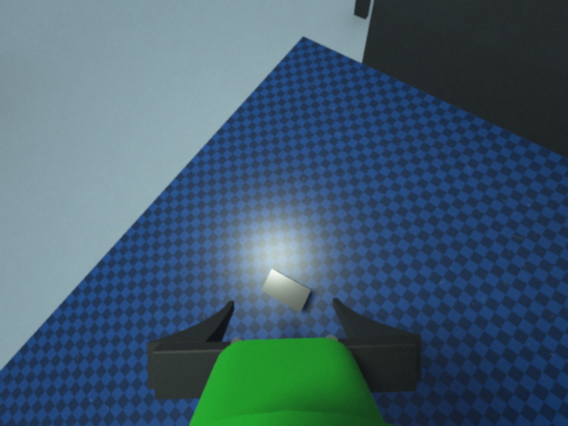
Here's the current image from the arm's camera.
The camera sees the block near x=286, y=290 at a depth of 23 cm.
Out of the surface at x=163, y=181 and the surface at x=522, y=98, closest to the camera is the surface at x=522, y=98.
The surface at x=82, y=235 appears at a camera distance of 140 cm.
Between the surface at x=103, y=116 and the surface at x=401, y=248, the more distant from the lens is the surface at x=103, y=116.
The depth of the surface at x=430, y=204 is 25 cm.
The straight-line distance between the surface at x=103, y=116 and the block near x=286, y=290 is 201 cm.
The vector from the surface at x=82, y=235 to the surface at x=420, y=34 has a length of 177 cm.
